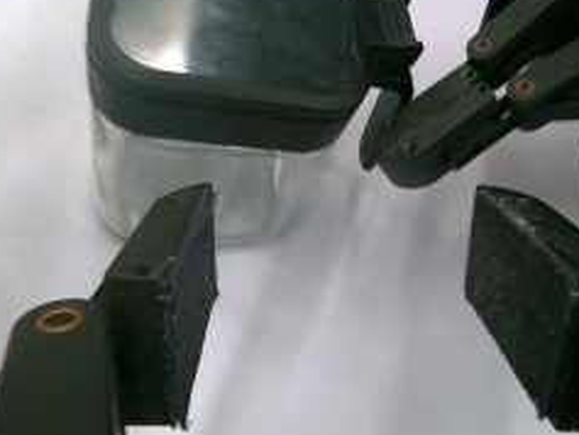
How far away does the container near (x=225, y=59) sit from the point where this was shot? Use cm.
13.2

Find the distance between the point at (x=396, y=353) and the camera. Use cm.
20.4

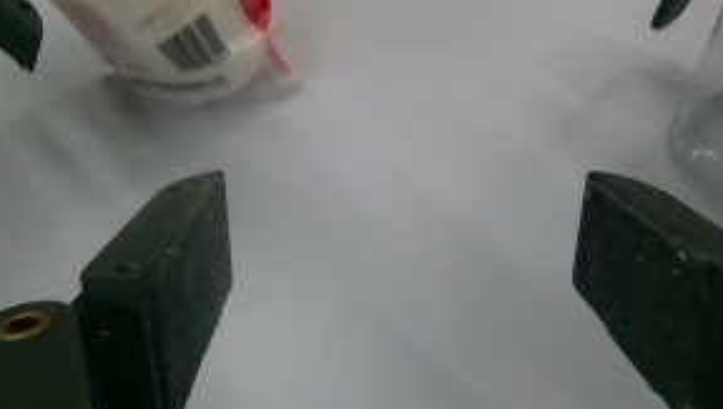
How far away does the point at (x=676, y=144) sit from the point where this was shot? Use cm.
20.1

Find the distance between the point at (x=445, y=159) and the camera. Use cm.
22.6

